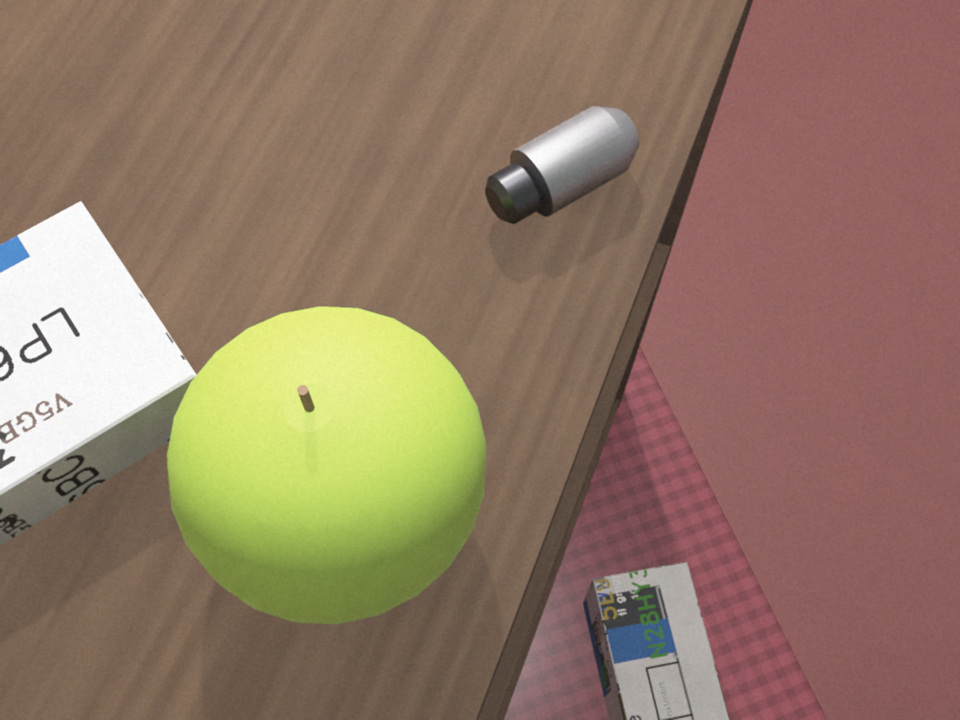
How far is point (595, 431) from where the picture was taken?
0.562 m

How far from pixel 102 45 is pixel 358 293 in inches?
5.57

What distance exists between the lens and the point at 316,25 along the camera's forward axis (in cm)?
37.9

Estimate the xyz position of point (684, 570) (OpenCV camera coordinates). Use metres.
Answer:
(0.139, 0.143, 0.704)

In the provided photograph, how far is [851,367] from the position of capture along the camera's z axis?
62.33 inches

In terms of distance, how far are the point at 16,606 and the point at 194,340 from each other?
92 millimetres

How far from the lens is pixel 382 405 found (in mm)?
237

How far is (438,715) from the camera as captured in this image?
27.7 cm

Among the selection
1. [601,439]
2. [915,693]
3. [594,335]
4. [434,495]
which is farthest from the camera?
[915,693]

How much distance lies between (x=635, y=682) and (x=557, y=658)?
3.70 inches

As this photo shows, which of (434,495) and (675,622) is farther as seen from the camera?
(675,622)

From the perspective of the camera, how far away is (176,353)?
292 mm

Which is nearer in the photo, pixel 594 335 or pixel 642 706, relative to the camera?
pixel 594 335

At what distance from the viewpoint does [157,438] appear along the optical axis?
303 mm

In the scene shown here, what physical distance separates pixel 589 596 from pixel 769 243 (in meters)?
1.083

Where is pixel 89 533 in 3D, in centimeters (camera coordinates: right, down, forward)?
(-11.3, 5.0, 29.8)

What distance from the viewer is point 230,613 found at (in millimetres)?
288

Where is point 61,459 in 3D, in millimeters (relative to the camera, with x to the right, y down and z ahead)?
(-113, 27, 280)

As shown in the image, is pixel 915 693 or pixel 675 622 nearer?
pixel 675 622

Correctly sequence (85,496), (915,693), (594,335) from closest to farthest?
(85,496)
(594,335)
(915,693)

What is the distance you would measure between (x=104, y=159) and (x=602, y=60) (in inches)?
7.01

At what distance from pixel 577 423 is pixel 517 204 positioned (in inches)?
2.82

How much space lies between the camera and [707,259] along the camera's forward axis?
65.49 inches
